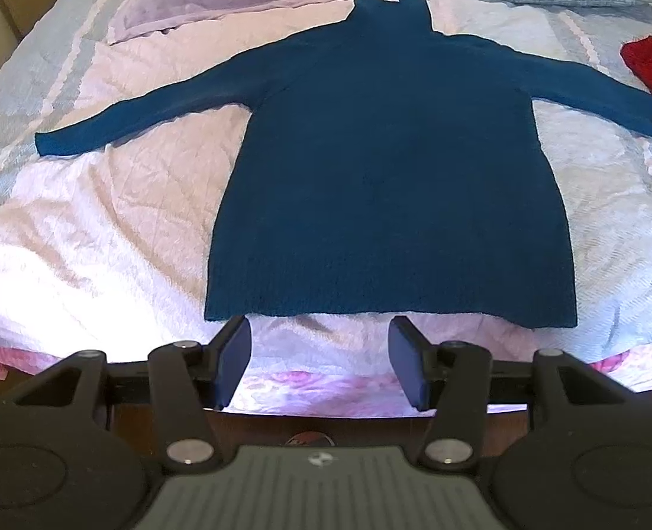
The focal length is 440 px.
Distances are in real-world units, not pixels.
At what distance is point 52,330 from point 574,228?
0.725 m

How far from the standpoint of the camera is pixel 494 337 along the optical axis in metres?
0.483

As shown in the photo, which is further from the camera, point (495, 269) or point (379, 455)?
point (495, 269)

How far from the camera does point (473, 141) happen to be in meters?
0.584

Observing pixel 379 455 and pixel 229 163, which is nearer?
pixel 379 455

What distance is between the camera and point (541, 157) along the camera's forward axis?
559 millimetres

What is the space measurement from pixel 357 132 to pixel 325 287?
0.824 feet

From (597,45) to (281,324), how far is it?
82.3cm

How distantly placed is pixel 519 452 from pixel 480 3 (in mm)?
998

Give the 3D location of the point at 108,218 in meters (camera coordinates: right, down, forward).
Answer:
(-0.304, -0.061, 0.561)

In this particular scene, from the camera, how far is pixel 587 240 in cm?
48.8

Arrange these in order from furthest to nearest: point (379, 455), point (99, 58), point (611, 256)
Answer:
point (99, 58) > point (611, 256) > point (379, 455)

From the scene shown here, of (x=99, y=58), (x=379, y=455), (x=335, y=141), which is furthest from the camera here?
(x=99, y=58)

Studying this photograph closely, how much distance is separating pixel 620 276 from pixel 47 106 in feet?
3.536

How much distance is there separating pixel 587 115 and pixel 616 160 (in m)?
0.102

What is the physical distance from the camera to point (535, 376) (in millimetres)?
88

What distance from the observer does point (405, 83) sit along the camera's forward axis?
668 mm

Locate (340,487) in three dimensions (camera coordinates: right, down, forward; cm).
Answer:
(0.2, 3.2, 5.7)

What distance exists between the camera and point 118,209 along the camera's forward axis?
571 millimetres

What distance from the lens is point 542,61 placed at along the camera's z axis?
0.677 m

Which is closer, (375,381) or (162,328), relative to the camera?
(162,328)

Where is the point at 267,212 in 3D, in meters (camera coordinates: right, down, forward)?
(-0.073, -0.065, 0.544)

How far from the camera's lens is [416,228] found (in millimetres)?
519
